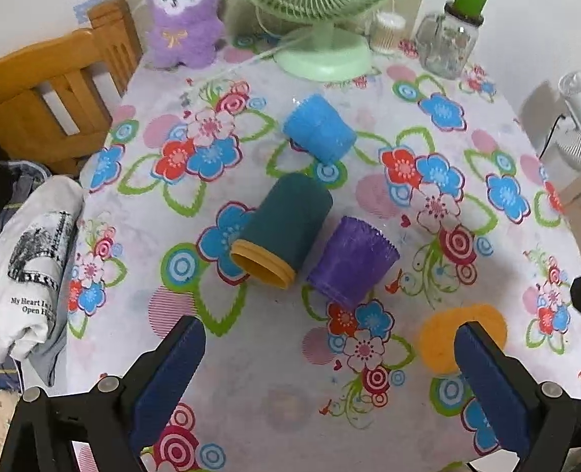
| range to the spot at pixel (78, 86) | 20.8 inches |
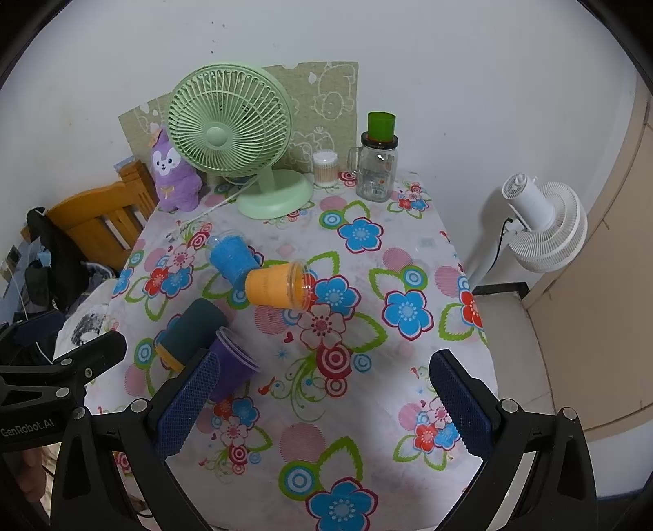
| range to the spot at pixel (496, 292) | 46.7 inches |
